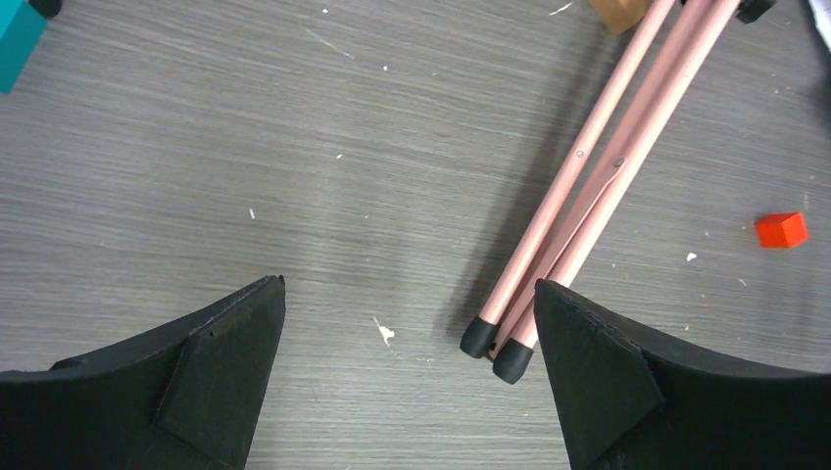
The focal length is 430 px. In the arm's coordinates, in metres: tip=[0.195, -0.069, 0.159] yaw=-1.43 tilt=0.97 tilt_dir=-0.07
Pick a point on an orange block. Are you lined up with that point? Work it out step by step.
Orange block: at (780, 227)
Going straight down, the gripper lands at: (349, 276)
Error right in the picture ≈ 0.377 m
Error up in the picture ≈ 0.039 m
Picture right, in the arm's axes = (cos(yaw), sin(yaw)) = (cos(-1.43), sin(-1.43)) = (0.140, -0.990)
Picture up, in the arm's axes = (-sin(yaw), cos(yaw)) = (0.990, 0.140)
Move = error right × picture right + error up × picture up = 0.377 × (0.140, -0.990) + 0.039 × (0.990, 0.140) = (0.091, -0.368) m
Target = tip + move = (0.195, -0.069) + (0.091, -0.368) = (0.286, -0.437) m
Length of the move = √(0.091² + (-0.368)²) = 0.379 m
Lined up (within 0.02 m)? 0.379 ≥ 0.02, so no
